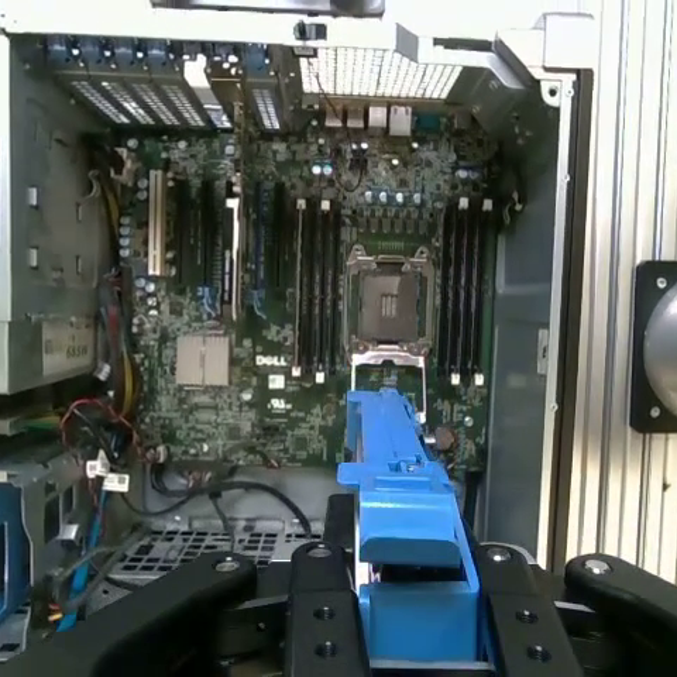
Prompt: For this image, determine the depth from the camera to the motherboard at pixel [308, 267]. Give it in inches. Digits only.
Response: 19.0

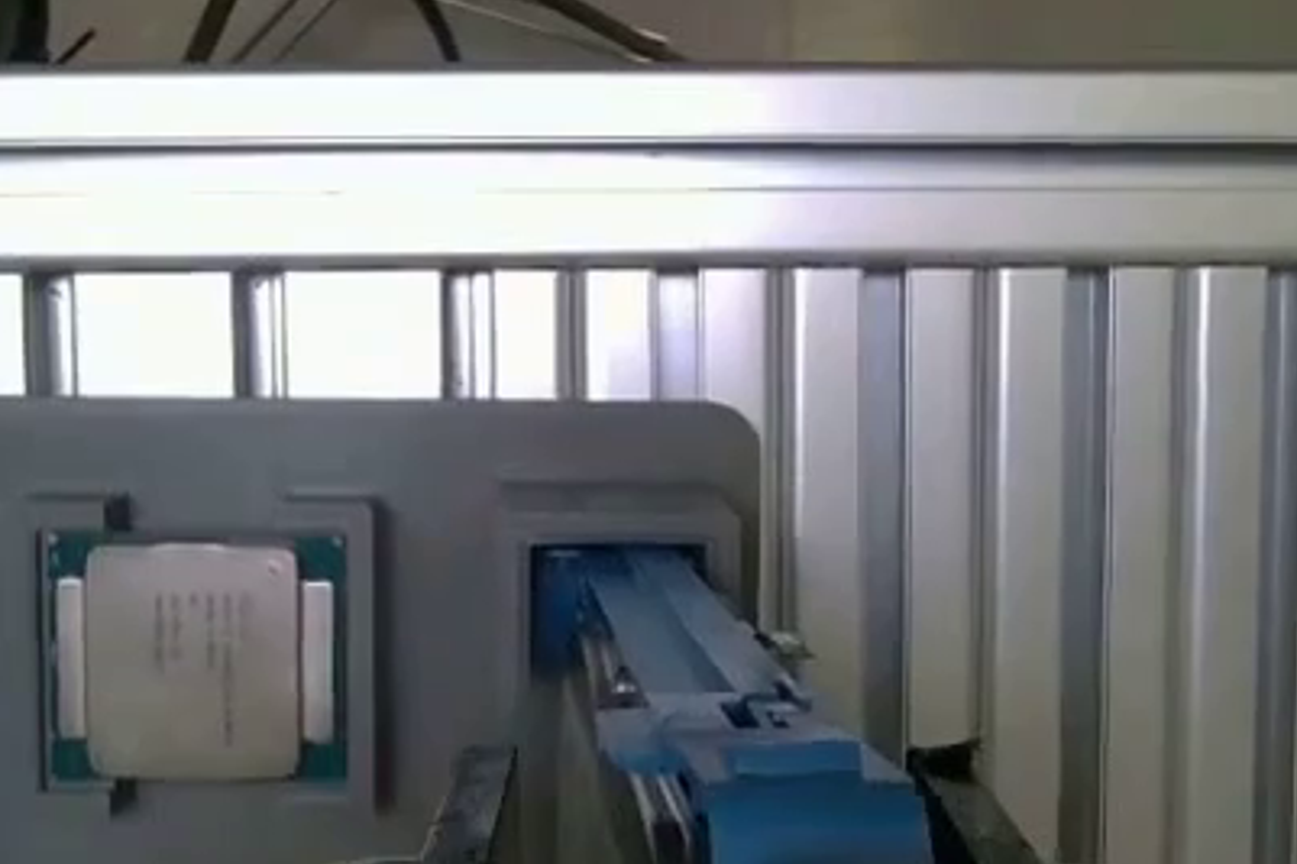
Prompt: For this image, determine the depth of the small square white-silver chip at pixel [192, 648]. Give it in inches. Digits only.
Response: 9.0

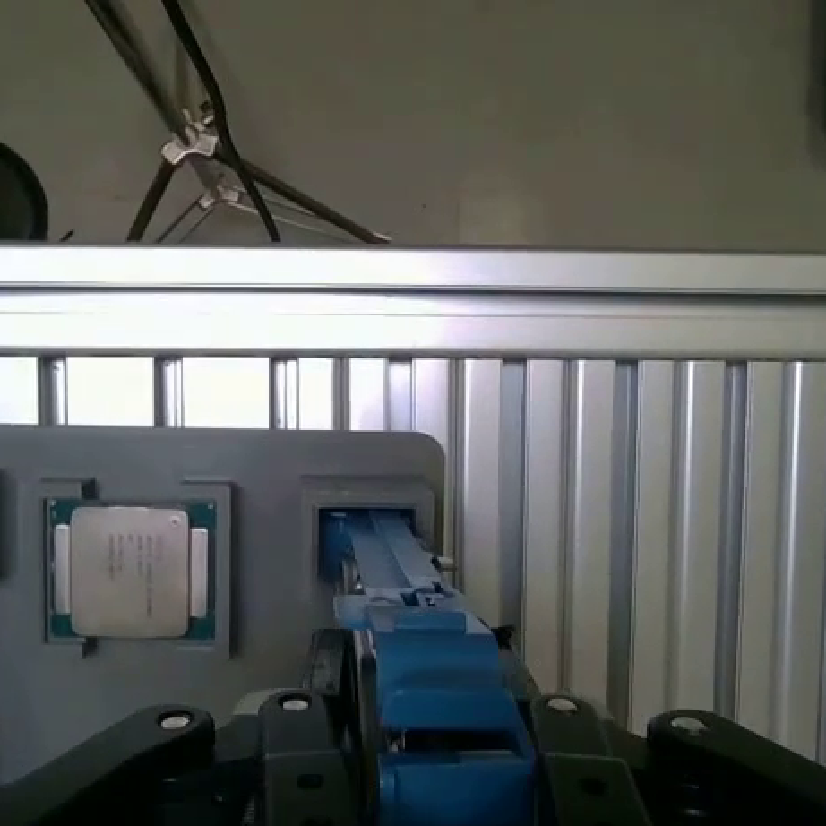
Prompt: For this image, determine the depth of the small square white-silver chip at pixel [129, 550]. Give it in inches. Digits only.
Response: 8.9

